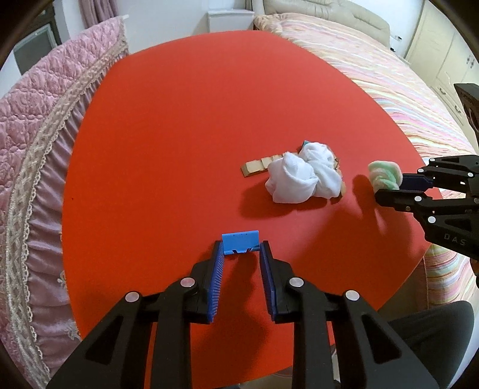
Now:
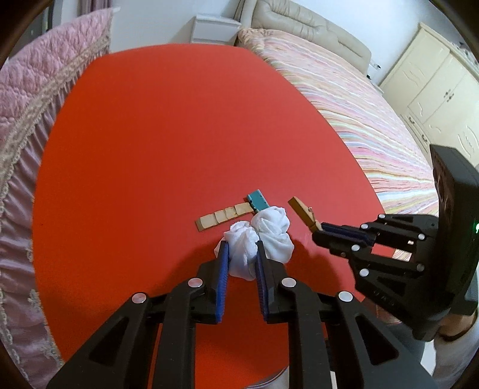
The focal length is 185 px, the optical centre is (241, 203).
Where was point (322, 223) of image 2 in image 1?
moved
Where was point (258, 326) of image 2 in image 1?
hidden
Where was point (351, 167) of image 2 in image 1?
[389, 124]
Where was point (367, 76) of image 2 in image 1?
[391, 49]
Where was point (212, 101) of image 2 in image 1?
[237, 73]
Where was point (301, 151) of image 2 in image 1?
[335, 108]
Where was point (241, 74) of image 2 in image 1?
[263, 50]
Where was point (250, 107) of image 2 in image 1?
[276, 74]
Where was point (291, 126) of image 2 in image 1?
[321, 87]
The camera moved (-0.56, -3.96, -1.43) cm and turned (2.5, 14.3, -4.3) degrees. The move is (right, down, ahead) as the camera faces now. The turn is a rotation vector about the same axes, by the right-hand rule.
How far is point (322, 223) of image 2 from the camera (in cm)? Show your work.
Same point in image 1: it moved, so can't triangulate
Estimated depth ≈ 16.9 cm
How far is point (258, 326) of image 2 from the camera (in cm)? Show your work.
Same point in image 1: hidden, so can't triangulate
Estimated depth ≈ 14.1 cm
